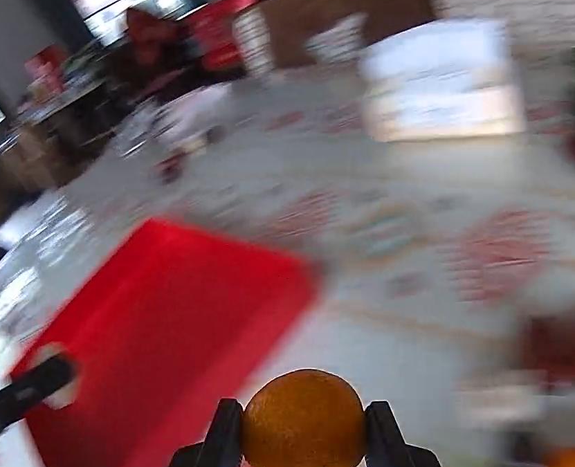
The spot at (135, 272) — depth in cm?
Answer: 42.1 cm
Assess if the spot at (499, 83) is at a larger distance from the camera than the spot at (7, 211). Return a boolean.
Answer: false
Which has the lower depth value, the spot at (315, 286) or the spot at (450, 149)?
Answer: the spot at (315, 286)
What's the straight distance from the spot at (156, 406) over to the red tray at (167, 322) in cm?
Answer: 8.5 cm
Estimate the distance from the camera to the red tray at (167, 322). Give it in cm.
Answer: 35.3 cm
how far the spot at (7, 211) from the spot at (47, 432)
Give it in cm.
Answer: 509.0 cm
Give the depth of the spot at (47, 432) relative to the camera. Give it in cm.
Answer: 30.8 cm
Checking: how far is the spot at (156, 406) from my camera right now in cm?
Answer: 28.4 cm
